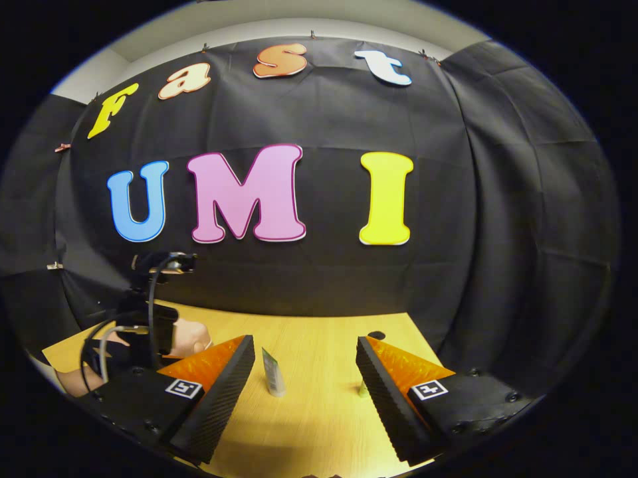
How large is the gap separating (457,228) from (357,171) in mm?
407

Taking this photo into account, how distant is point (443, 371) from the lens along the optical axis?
0.249 feet

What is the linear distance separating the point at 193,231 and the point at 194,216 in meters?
0.053

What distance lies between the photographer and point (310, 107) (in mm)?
557

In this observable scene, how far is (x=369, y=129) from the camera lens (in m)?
0.572

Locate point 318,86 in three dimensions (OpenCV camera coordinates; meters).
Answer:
(0.010, -0.589, 0.550)

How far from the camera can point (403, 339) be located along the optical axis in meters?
0.532

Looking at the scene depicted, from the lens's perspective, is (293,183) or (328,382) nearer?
(328,382)

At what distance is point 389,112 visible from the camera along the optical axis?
57.0 cm

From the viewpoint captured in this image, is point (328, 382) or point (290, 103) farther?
point (290, 103)

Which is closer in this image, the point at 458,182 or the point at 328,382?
the point at 328,382

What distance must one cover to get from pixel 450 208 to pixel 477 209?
13.6 cm

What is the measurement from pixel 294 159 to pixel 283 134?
104mm

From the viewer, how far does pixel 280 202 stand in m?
0.583

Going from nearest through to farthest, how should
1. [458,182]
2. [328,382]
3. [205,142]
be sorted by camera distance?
[328,382]
[205,142]
[458,182]

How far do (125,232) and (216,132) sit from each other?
1.787 feet

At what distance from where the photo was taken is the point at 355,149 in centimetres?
57.4

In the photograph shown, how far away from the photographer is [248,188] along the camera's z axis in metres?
0.571

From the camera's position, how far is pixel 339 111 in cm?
56.3

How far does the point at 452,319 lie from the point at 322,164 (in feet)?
2.653

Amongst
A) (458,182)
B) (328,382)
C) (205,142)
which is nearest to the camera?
(328,382)

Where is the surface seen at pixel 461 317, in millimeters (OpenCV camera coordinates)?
(560, 333, 640)

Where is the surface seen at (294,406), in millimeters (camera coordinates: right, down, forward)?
(-40, 380, 298)
